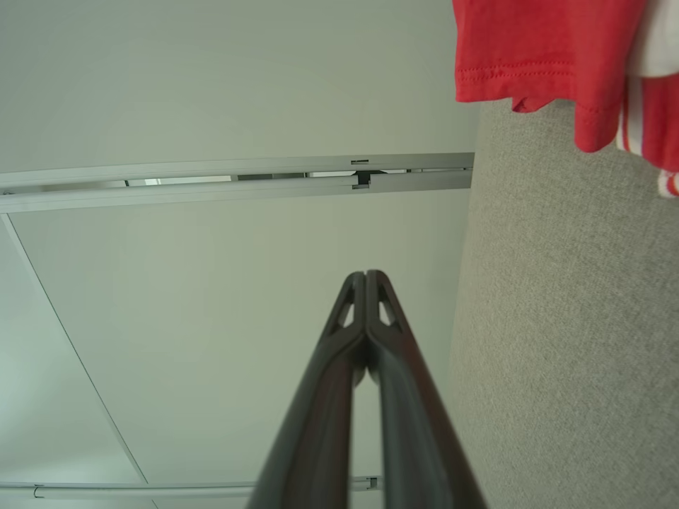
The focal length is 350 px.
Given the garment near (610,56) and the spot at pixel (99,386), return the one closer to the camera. garment near (610,56)
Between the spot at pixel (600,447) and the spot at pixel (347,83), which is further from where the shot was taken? spot at pixel (347,83)
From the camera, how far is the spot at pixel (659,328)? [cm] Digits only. 13.3
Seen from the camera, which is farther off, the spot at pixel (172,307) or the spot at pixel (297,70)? spot at pixel (172,307)
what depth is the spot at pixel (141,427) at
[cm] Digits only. 95.0
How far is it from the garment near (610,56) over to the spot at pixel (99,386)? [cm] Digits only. 109.6
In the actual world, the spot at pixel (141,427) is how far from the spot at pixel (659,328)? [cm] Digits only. 114.1
